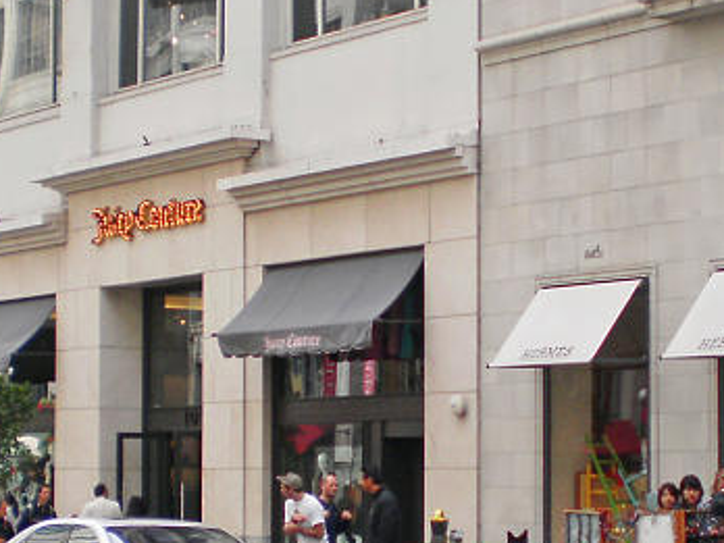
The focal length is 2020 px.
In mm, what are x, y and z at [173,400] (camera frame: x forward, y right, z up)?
(31042, -2910, -1993)

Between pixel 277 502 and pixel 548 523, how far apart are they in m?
5.65

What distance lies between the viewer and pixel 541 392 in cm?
2362

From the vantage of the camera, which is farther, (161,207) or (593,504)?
(161,207)

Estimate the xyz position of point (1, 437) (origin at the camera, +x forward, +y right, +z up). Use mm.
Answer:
(25933, -4678, -2156)

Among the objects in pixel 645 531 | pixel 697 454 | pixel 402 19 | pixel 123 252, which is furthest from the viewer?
pixel 123 252

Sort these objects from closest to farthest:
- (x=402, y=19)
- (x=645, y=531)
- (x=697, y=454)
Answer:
(x=645, y=531), (x=697, y=454), (x=402, y=19)

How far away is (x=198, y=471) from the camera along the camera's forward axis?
3025cm

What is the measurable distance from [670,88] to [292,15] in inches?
299

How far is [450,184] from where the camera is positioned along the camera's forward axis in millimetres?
24987

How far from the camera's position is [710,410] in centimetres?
2148

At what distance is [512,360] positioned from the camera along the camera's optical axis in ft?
76.0

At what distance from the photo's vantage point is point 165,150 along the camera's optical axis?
2920cm

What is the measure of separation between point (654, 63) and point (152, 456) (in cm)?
1209

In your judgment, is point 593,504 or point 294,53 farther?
point 294,53

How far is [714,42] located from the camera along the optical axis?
21920 mm

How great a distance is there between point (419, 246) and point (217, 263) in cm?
433

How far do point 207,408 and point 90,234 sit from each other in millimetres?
4134

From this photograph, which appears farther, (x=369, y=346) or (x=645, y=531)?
(x=369, y=346)

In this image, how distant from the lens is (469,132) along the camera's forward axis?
24605 millimetres

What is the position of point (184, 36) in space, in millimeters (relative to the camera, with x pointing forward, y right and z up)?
(30461, -2687, 3550)

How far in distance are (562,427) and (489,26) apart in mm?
4982

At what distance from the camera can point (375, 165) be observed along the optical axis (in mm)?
25648
